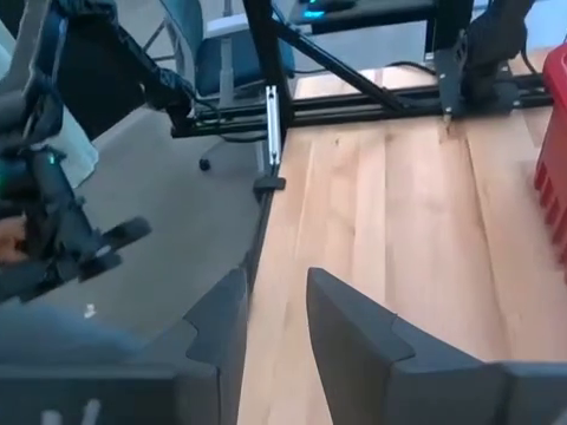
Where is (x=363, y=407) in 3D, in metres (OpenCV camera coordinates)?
(0.015, 0.036, 0.072)

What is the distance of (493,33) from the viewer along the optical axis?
2.029ft

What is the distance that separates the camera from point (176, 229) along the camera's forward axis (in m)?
1.892

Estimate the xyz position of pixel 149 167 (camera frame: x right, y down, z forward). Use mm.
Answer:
(-821, -278, 2275)

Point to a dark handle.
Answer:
(47,247)

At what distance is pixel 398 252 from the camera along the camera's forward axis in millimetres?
591

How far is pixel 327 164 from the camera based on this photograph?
0.738 metres

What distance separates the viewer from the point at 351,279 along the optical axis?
1.897ft

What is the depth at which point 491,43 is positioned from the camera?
63.2 cm

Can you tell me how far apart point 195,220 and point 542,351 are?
1.621 meters

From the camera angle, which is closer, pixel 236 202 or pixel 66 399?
pixel 66 399

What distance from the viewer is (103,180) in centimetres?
228.9

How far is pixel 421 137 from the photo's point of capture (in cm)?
72.9

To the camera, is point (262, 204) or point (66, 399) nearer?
point (66, 399)

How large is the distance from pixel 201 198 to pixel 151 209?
0.288 metres

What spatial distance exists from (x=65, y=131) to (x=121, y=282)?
1.115 m

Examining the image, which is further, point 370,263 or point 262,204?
point 262,204

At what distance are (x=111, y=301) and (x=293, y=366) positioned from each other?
4.748ft
